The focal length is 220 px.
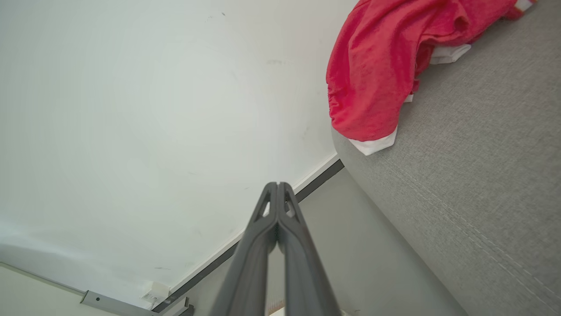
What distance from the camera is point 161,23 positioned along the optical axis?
0.497m

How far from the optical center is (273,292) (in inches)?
25.42

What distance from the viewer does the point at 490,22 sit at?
0.620 feet

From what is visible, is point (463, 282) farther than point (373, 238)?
No

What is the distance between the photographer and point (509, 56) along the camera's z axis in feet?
0.597

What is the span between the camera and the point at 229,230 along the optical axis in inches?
34.28

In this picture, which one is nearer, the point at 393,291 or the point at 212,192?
the point at 393,291

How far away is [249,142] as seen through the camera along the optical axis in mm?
689

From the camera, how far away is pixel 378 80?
21.9 centimetres

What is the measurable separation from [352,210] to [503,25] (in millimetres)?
535

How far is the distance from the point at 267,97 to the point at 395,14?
0.451m

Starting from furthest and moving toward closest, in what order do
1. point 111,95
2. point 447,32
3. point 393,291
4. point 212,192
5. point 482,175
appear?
point 212,192, point 111,95, point 393,291, point 447,32, point 482,175

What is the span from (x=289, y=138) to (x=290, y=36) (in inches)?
11.30

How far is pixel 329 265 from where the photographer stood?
60.4 centimetres

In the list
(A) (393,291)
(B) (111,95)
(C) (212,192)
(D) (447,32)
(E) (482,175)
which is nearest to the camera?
(E) (482,175)

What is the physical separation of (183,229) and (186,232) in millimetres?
19

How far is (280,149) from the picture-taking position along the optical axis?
72.1cm

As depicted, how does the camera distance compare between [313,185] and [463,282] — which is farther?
[313,185]

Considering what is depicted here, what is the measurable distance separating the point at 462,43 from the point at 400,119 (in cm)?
9.3

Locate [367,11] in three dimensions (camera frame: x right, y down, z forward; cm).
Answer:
(9.8, -18.5, 23.3)

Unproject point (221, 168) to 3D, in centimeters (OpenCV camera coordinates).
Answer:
(-19.8, -2.2, 72.2)

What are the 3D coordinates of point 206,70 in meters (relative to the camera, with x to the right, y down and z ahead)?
(-0.198, -0.279, 0.564)

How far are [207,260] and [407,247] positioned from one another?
792 millimetres
